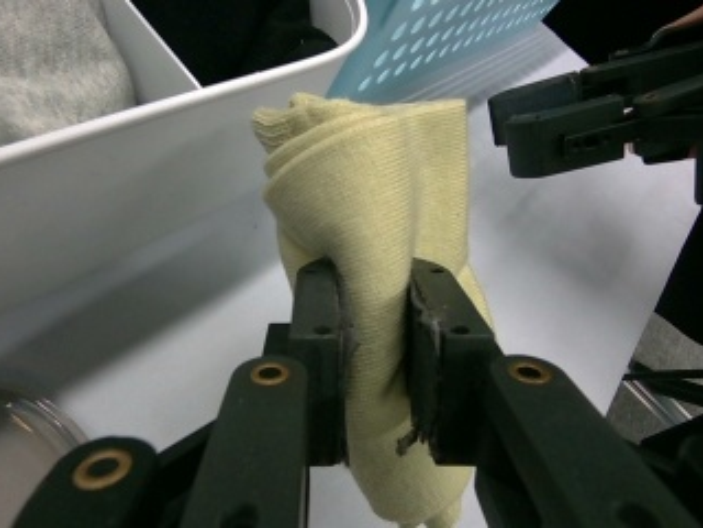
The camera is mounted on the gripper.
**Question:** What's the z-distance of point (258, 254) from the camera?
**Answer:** It's roughly 7.3 in from the lens.

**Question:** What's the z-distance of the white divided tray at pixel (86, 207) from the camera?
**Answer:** It's roughly 4.5 in from the lens.

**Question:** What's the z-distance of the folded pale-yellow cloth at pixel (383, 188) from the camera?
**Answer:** It's roughly 3.3 in from the lens.

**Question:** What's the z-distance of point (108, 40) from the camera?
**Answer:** It's roughly 5.5 in from the lens.

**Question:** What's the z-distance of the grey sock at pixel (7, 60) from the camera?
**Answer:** It's roughly 4.9 in from the lens.

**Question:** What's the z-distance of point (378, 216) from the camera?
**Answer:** It's roughly 3.3 in from the lens.

